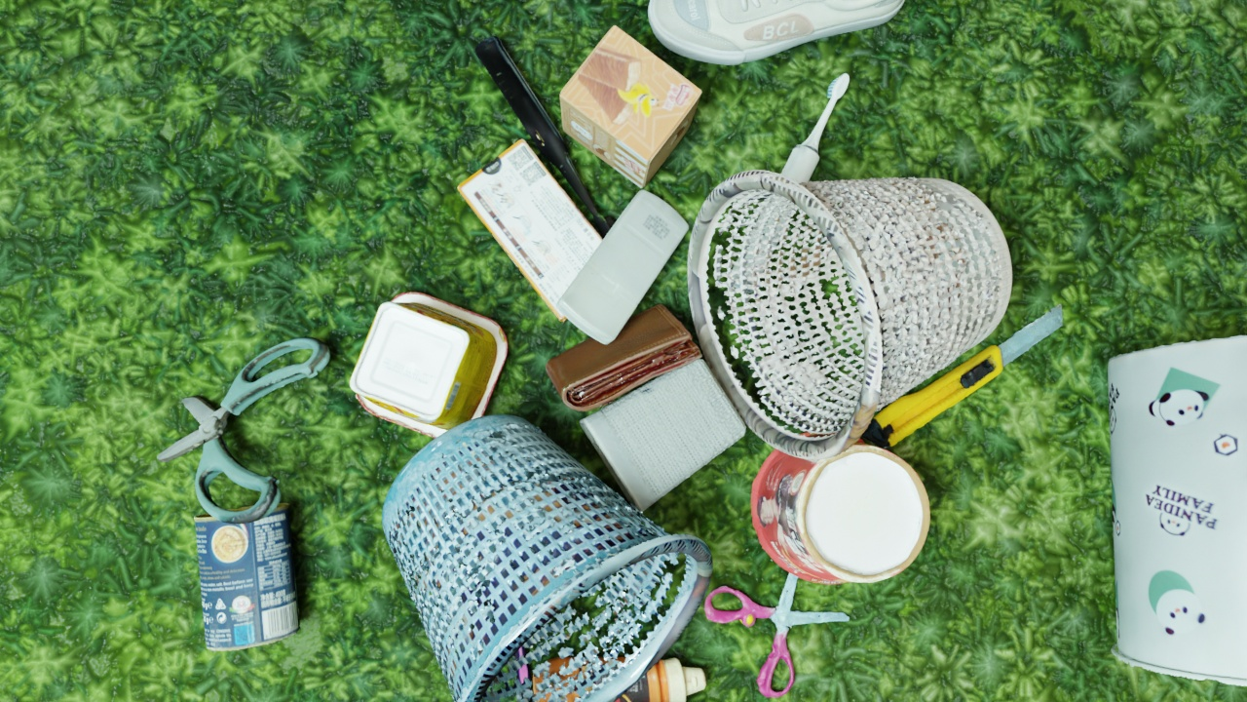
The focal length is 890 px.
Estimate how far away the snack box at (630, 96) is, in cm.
78.0
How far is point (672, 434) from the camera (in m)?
0.725
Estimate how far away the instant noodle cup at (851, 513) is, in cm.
75.6
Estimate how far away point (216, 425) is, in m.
0.745
